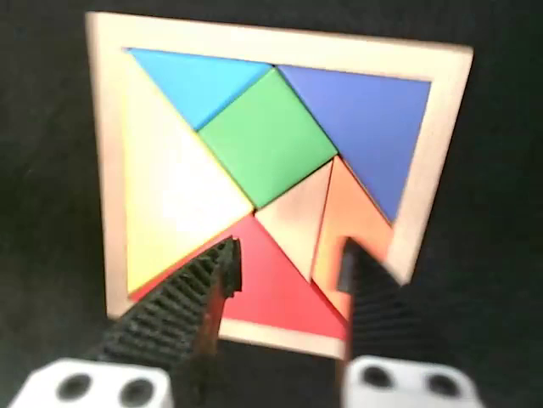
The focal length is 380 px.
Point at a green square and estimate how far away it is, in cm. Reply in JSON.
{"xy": [267, 137], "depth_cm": 14.0}
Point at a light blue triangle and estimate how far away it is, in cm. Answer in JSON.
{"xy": [204, 76], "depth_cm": 13.6}
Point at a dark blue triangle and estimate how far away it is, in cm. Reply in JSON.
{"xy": [369, 119], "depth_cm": 13.4}
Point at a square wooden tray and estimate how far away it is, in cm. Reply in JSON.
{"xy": [280, 38], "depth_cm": 13.0}
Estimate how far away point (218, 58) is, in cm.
13.4
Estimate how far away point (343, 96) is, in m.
0.133
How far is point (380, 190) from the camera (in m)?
0.143
